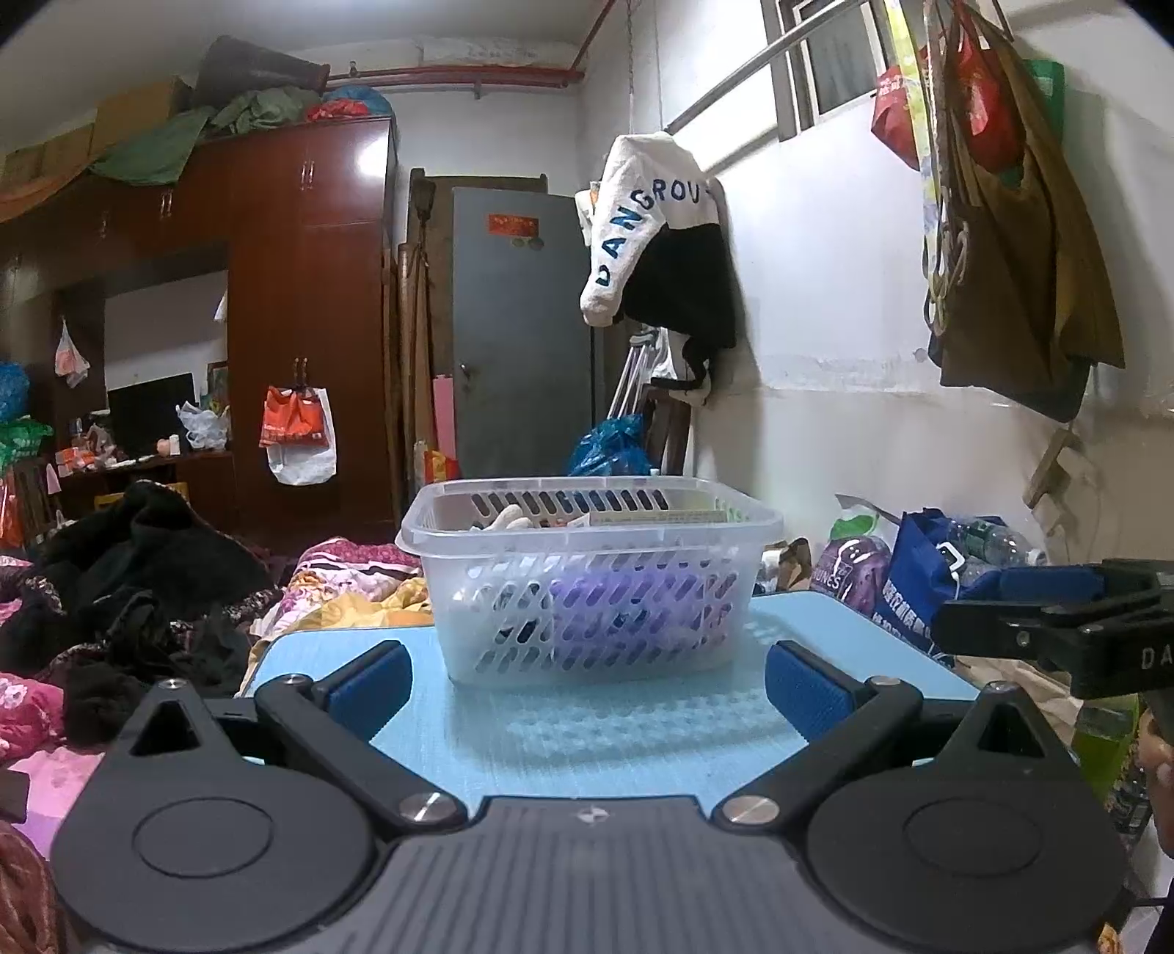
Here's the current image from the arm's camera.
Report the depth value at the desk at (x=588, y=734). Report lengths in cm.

35.5

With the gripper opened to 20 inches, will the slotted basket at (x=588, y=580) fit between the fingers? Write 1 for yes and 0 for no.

1

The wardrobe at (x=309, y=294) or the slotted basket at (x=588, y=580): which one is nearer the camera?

slotted basket

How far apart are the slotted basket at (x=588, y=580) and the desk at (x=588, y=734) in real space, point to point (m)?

0.109

